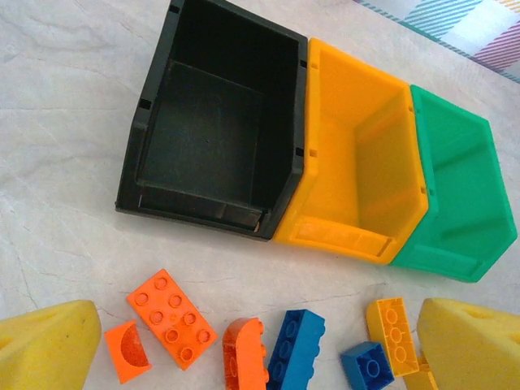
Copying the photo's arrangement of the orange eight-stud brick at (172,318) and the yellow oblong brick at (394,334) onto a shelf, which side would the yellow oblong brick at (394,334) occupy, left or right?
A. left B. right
B
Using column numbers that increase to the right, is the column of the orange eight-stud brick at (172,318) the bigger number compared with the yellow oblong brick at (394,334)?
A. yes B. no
B
